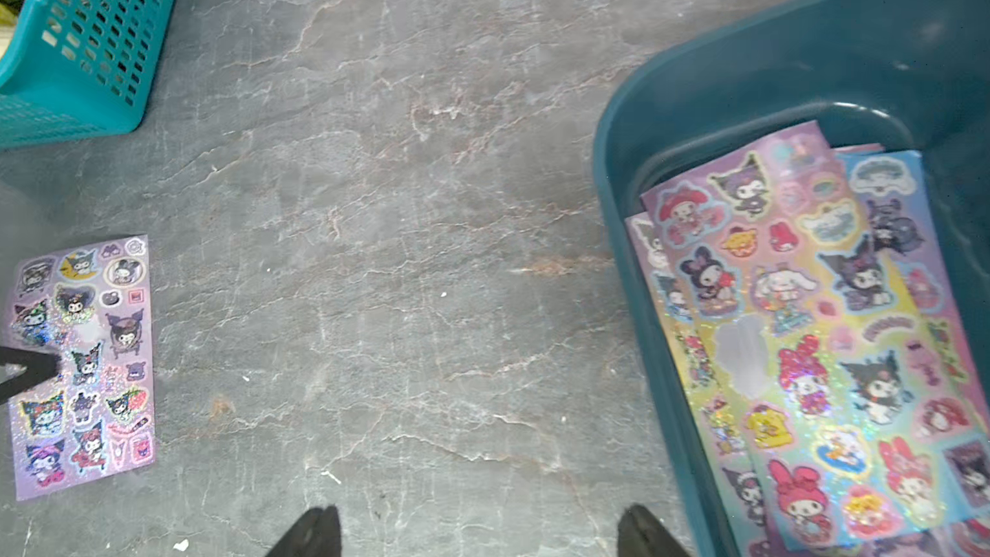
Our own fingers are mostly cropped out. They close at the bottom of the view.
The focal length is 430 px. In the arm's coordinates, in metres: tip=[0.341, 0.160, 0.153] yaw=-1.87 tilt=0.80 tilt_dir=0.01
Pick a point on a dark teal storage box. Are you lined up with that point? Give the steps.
Dark teal storage box: pixel (930, 60)
Going straight down, the gripper lands at: (561, 464)
Offset right in the picture: about 0.163 m
Offset up in the picture: about 0.153 m
Picture right, in the arm's axes = (cos(yaw), sin(yaw)) = (cos(-1.87), sin(-1.87)) = (-0.295, -0.956)
Picture up, in the arm's axes = (-sin(yaw), cos(yaw)) = (0.956, -0.295)
Move = offset right * picture right + offset up * picture up = 0.163 * (-0.295, -0.956) + 0.153 * (0.956, -0.295) = (0.098, -0.201) m
Target = tip + move = (0.341, 0.160) + (0.098, -0.201) = (0.439, -0.041) m
Length of the move = sqrt(0.098^2 + (-0.201)^2) = 0.224 m
Lined up (within 0.02 m)? 0.224 >= 0.02, so no
